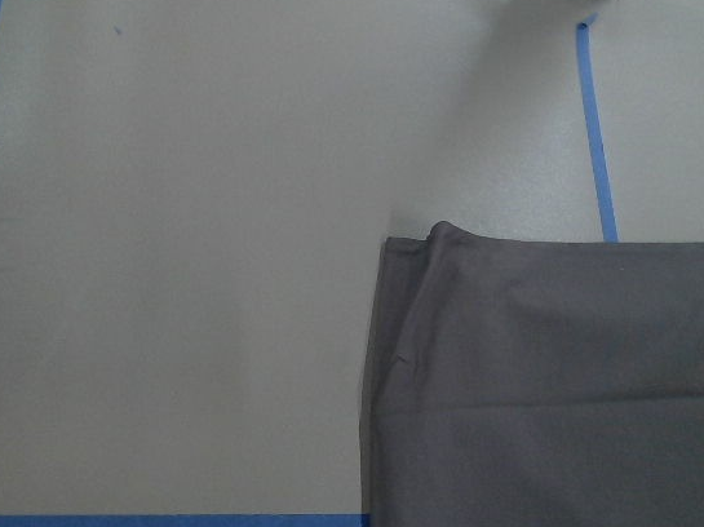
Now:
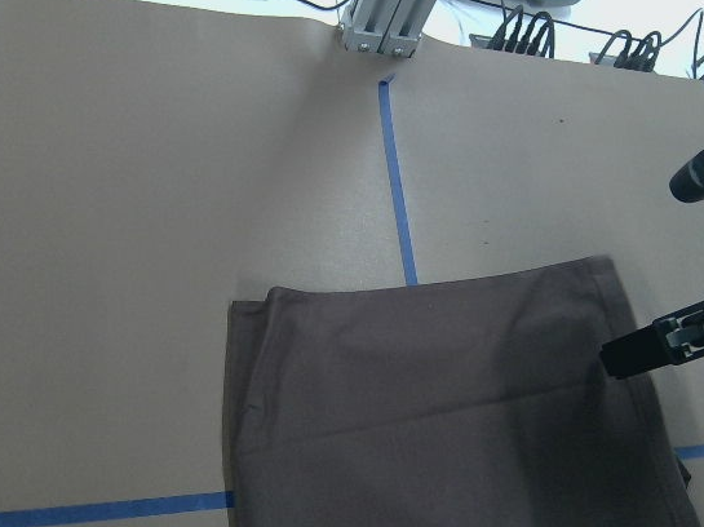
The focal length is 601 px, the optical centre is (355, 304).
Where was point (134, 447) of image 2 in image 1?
[288, 451]
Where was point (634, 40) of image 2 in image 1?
out of view
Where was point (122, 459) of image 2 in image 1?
[273, 464]
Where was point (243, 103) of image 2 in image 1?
[417, 50]
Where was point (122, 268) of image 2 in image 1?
[278, 239]
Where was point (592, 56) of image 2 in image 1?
out of view
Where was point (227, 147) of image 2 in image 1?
[398, 101]
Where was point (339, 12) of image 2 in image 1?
out of view
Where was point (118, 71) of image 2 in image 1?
[277, 12]
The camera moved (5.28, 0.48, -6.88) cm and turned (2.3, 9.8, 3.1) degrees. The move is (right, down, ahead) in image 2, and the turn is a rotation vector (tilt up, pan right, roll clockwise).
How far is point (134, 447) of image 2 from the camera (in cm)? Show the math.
Match in image 1: (288, 451)
Lens distortion: small
Without the rotation = (288, 451) rotated by (-2.3, -9.8, -3.1) degrees = (189, 489)
Shift in x = 189 − 134 = 55 px
Pixels from centre = 189 − 355 = -166 px
Depth = (focal length × move right − pixels from centre × move ahead) / shift = (601 × 5.28 − (-166) × (-6.88)) / 55 = (3173.28 − 1142.08) / 55 = 2031.2 / 55 = 36.9 cm
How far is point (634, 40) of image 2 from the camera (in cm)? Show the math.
Match in image 1: out of view, so can't triangulate
Estimated depth ≈ 74.7 cm
